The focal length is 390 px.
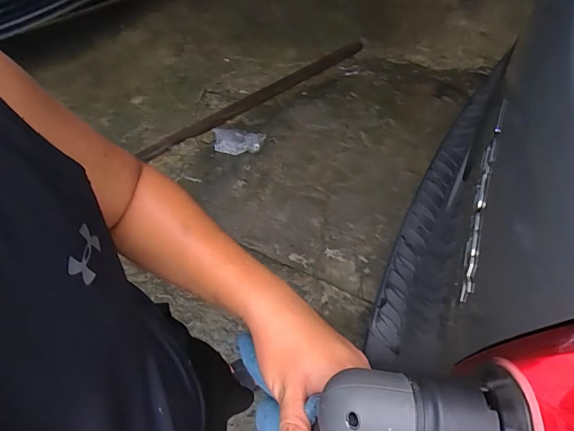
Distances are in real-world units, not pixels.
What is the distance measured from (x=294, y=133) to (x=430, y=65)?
2.848 feet

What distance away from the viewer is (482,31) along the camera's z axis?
218.2 cm

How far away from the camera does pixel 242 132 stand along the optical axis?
181.7cm

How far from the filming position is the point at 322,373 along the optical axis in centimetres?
28.7

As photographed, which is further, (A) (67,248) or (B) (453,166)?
(B) (453,166)

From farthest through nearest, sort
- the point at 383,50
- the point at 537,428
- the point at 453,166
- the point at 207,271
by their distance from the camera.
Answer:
the point at 383,50 > the point at 453,166 > the point at 207,271 > the point at 537,428

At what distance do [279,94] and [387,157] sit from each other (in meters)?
0.646

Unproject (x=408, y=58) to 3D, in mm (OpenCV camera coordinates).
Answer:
(660, -853, 2109)

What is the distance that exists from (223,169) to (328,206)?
0.502 metres

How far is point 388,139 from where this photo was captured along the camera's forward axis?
6.206ft

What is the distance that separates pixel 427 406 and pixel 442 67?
221.6 cm

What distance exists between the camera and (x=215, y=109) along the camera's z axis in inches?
76.72

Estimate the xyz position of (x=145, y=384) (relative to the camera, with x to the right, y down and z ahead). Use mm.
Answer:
(-109, 129, 298)

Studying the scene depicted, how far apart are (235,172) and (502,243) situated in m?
1.171

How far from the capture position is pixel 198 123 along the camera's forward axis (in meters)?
1.875

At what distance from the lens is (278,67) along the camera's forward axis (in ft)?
6.458

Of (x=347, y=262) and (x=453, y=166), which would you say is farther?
(x=347, y=262)

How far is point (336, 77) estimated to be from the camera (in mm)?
2087

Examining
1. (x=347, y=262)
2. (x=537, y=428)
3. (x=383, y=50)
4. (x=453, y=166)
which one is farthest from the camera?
(x=383, y=50)

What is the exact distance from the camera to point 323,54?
2.044 meters

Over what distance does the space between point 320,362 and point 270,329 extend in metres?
0.048

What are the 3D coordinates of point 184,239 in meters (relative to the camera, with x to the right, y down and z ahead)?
(-0.097, 0.023, 0.369)

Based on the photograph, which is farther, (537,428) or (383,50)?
(383,50)
